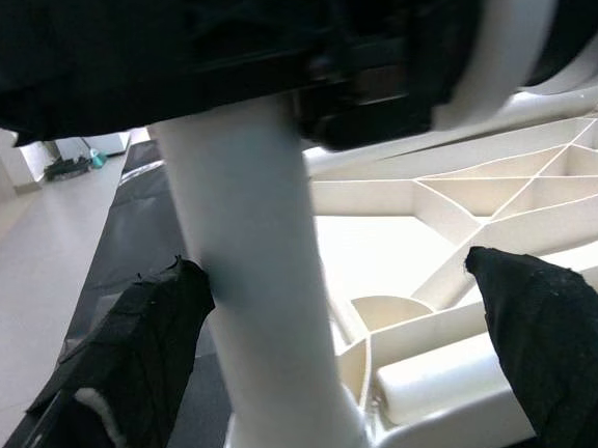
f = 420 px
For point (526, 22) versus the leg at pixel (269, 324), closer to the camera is point (526, 22).
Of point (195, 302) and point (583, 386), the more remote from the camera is point (195, 302).
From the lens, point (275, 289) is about 10.3 cm away.
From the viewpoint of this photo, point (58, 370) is 6.5 cm away.
